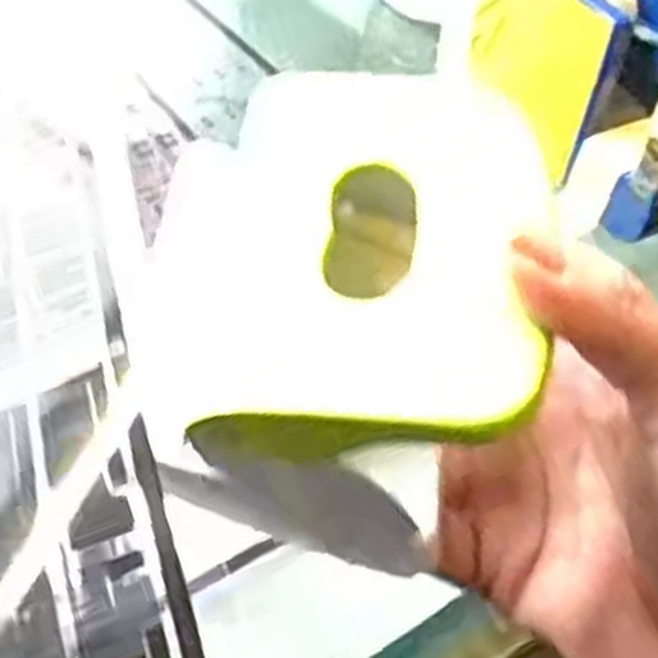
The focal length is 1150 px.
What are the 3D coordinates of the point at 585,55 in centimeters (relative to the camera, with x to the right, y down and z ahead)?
(9.6, -10.2, 42.3)

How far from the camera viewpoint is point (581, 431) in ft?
0.94

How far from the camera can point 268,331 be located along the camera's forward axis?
0.805 feet

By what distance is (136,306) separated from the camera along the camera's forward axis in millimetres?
261

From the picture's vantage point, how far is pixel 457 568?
29.1 cm

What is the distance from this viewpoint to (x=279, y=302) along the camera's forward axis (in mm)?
249

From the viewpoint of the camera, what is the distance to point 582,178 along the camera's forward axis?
44.6 centimetres

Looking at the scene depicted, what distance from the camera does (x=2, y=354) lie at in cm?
26.8

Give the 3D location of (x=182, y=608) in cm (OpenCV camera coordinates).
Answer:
(-2.9, 5.5, 22.8)

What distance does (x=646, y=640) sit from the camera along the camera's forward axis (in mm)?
257

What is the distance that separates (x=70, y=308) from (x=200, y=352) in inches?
1.53

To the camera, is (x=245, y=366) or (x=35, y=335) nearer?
(x=245, y=366)

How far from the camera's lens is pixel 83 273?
0.27 meters

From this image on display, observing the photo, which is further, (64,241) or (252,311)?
(64,241)

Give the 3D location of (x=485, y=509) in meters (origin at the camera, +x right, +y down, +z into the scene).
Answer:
(0.039, 0.045, 0.291)

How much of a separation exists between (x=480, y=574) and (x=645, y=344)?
8.5 cm

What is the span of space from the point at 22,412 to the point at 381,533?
0.08m

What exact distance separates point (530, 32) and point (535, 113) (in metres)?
0.03

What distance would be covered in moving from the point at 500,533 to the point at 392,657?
0.07m
